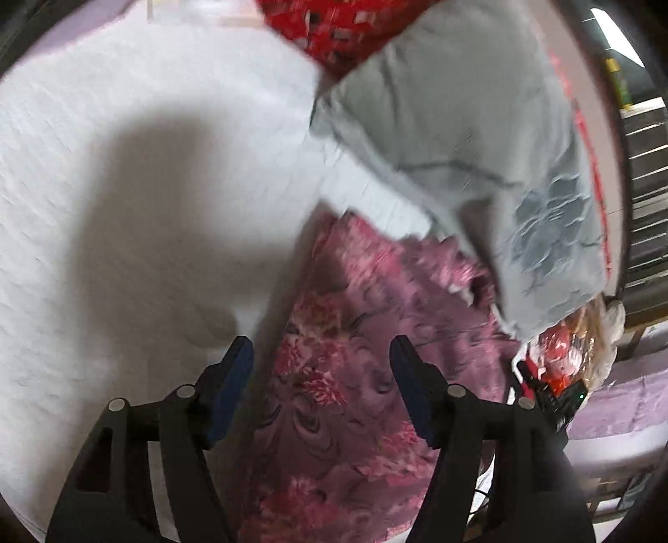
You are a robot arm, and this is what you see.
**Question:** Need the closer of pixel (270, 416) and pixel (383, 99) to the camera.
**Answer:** pixel (270, 416)

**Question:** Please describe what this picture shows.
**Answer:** The picture shows black gripper jaws above a white quilted surface, on which lie a shiny maroon floral cloth and a grey pillow with a flower design, with a cluttered room visible to the right.

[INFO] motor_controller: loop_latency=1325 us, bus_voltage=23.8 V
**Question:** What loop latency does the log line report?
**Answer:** The log line reports a loop latency of 1325 us.

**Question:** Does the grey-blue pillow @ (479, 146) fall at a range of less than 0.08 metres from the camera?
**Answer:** no

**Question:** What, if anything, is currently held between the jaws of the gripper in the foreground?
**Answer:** The jaws are open and do not appear to be holding anything.

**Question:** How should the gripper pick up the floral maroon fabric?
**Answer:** Pinch a raised fold gently.

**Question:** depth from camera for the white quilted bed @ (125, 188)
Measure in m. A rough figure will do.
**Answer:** approximately 0.11 metres

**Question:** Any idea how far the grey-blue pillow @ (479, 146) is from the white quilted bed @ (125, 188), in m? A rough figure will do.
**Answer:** approximately 0.27 metres

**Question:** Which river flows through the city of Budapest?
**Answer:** The Danube

